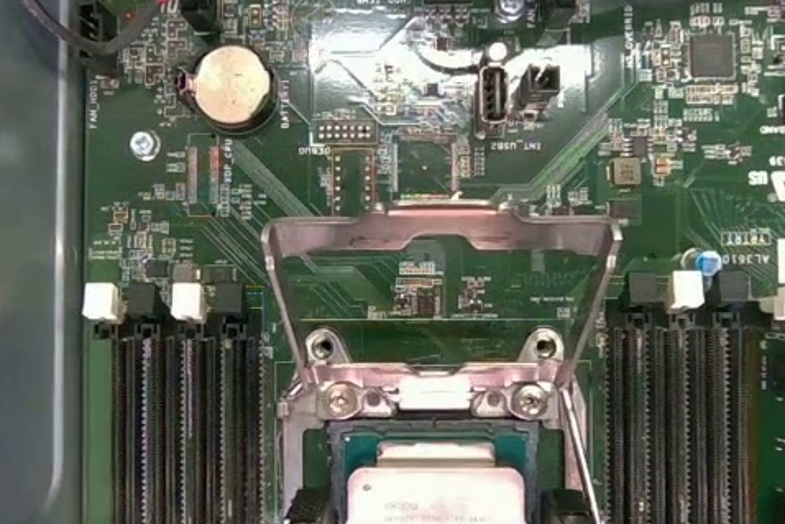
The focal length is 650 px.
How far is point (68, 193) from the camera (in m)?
0.164
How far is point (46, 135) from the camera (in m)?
0.156
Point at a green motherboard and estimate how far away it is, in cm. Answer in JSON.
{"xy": [746, 128], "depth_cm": 16.6}
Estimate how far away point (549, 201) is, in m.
0.166
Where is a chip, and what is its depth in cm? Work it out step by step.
Location: (710, 48)
Edges: (690, 56), (733, 56)
Span in the image = 733 - 690 = 43 px
Actual span ≈ 1.1 cm
Depth = focal length × actual span / span in the image = 650 × 1.1 / 43 = 16.6 cm
